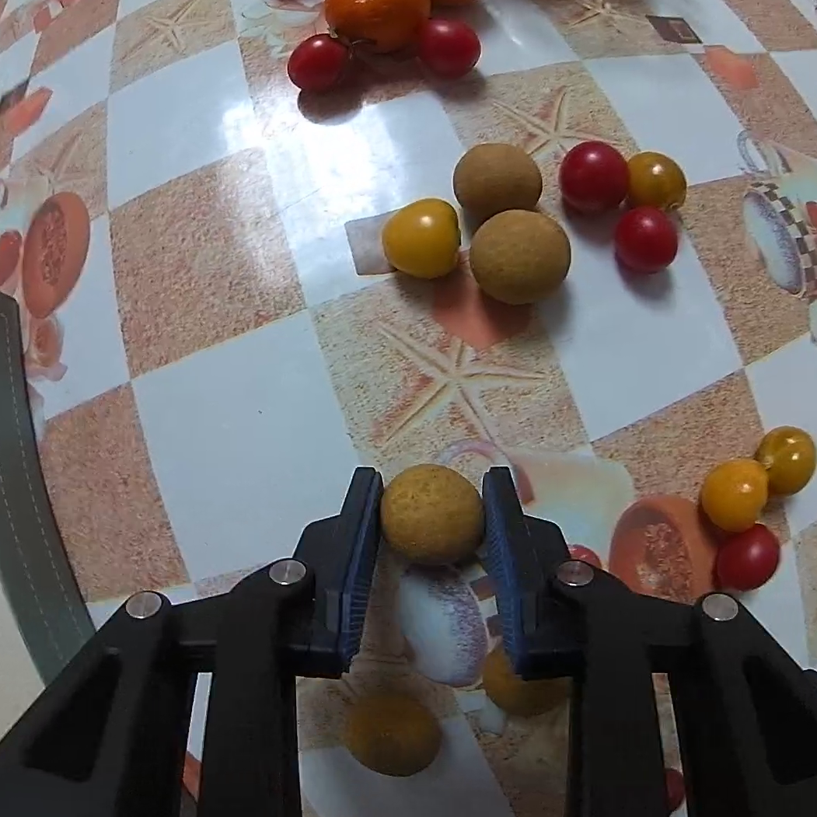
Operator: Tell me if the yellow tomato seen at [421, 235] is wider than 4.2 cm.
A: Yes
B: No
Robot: B: No
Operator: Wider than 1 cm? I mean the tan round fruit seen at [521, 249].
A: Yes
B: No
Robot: A: Yes
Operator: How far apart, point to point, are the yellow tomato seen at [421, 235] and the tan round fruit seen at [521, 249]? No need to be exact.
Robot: 3 cm
